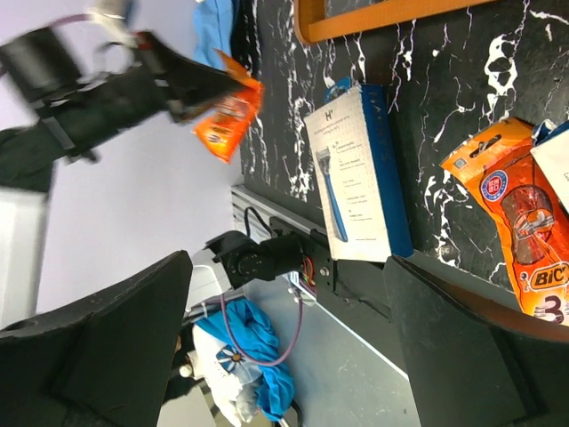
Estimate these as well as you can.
(1) How close are the fingertips to the orange bag seen at (x=494, y=165), distance-wise in meters?
Solution: 0.212 m
